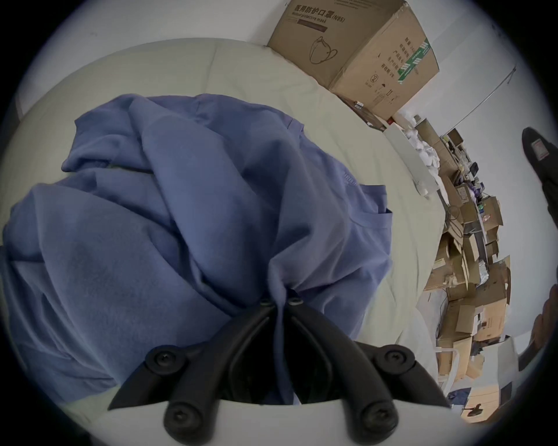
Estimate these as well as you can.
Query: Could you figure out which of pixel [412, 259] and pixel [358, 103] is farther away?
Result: Pixel [358, 103].
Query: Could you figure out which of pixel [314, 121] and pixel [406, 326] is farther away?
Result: Pixel [314, 121].
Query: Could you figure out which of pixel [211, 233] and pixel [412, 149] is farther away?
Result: Pixel [412, 149].
